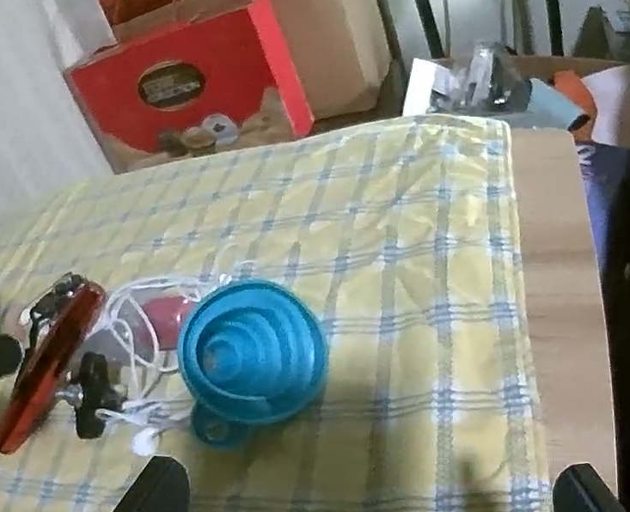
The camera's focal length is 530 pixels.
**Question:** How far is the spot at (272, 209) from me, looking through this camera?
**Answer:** 35.1 cm

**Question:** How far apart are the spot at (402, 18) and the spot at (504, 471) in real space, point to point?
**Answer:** 99.0 cm

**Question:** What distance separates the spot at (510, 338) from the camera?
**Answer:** 21.7 cm

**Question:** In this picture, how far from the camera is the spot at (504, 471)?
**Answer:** 17.4 cm

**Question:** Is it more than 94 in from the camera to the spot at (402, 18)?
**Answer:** no

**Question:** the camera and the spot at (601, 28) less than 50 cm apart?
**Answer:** no

